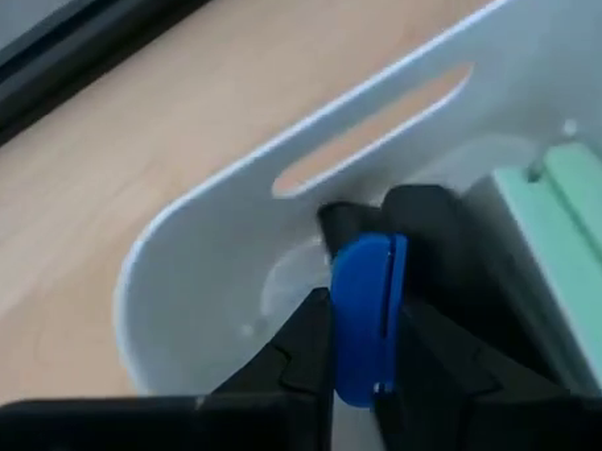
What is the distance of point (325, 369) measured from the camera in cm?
6.8

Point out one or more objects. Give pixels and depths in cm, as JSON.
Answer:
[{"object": "small blue stapler", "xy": [365, 317], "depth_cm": 9.5}]

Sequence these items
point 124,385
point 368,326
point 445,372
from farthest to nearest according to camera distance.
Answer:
point 124,385, point 368,326, point 445,372

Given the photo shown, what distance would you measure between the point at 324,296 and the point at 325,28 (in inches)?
4.74

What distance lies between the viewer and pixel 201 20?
0.596 feet

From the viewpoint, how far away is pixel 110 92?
0.183 meters

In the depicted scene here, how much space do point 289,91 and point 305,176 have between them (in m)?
0.036

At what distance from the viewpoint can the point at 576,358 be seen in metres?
0.108

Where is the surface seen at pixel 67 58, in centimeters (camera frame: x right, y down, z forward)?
(-9.2, -6.6, 17.3)

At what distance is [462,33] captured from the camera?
88 millimetres

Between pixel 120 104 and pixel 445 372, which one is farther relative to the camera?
pixel 120 104

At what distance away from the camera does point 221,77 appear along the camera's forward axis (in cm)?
17.6

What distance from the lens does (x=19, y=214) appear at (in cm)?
18.2

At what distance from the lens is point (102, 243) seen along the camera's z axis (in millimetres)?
174

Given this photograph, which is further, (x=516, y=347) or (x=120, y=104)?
(x=120, y=104)

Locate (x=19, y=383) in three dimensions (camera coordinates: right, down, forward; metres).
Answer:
(-0.110, 0.062, 0.171)

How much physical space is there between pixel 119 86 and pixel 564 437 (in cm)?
19.3

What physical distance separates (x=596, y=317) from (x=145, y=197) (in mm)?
158
